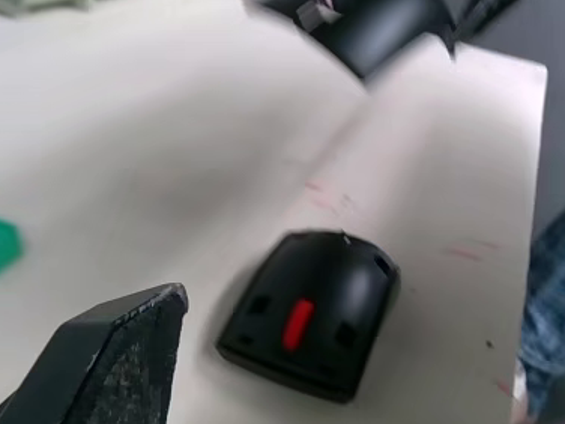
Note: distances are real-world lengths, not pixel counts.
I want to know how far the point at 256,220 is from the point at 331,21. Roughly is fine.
Around 11 cm.
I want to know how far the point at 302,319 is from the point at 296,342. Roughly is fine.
Around 1 cm.
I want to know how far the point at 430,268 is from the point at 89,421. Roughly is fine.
Around 26 cm.
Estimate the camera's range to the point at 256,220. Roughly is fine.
Around 32 cm.
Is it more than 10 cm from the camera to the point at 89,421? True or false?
False.
